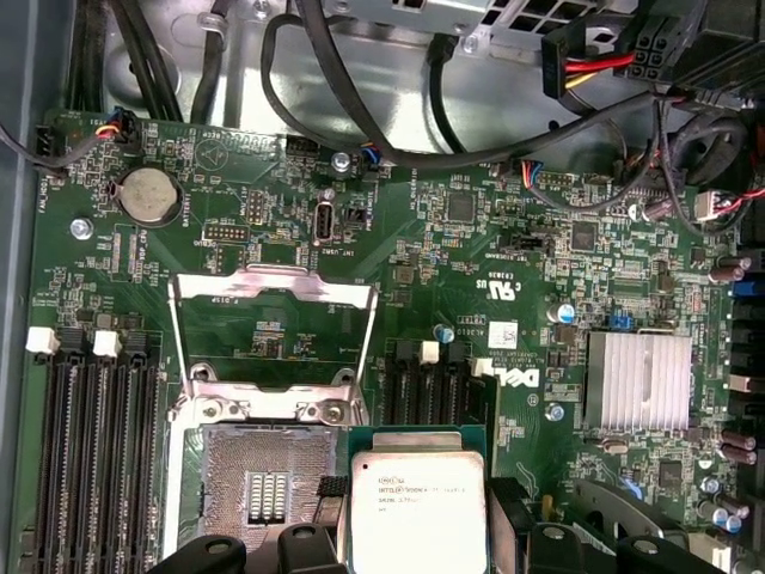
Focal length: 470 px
Q: Teleop here, how wide is the silver heat sink so I can set the jaws (cm)? Roughly is fine.
A: 5
Q: How far do you reckon the silver heat sink near column 637, row 380 is from the cpu cover near column 276, row 282 (cm)? Roughly is fine.
A: 16
